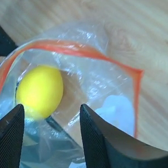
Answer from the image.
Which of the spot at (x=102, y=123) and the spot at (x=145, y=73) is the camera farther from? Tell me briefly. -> My answer is the spot at (x=145, y=73).
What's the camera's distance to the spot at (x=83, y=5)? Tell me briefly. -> The camera is 33.9 cm from the spot at (x=83, y=5).
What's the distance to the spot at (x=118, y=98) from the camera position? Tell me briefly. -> It's 32.8 cm away.
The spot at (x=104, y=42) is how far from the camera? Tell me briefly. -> About 33.3 cm from the camera.
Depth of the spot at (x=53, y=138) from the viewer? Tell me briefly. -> 34.7 cm from the camera.
